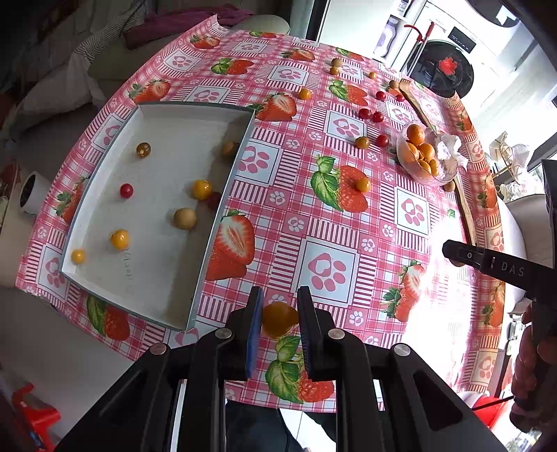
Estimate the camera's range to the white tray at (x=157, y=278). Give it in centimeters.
The white tray at (x=157, y=278) has a depth from the camera of 21.8 centimeters.

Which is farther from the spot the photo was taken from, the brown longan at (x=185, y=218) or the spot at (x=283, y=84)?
When the brown longan at (x=185, y=218) and the spot at (x=283, y=84) are compared by camera distance, the farther is the spot at (x=283, y=84).

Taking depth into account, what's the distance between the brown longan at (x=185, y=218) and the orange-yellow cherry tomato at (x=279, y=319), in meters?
The vector from the brown longan at (x=185, y=218) to the orange-yellow cherry tomato at (x=279, y=319) has a length of 0.164 meters.

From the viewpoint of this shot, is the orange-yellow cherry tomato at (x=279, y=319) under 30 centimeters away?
yep

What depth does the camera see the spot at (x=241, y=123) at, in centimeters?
The spot at (x=241, y=123) appears at a camera distance of 28.7 centimeters.

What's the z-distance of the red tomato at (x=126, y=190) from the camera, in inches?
Measured from the camera, the red tomato at (x=126, y=190) is 8.8 inches away.

